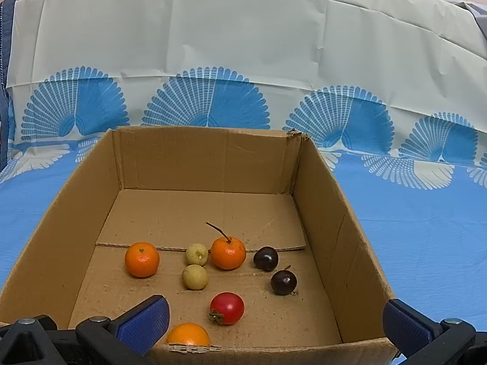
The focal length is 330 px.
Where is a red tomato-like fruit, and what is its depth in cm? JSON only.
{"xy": [227, 307], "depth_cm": 29.8}
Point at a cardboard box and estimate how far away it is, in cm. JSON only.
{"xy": [146, 184], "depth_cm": 48.2}
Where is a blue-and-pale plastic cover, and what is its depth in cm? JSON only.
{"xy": [390, 75], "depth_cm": 69.0}
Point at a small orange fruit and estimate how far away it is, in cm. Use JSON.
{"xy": [141, 260], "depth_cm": 33.5}
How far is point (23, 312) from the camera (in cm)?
19.6
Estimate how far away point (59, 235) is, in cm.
27.6
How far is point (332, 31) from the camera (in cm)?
63.3
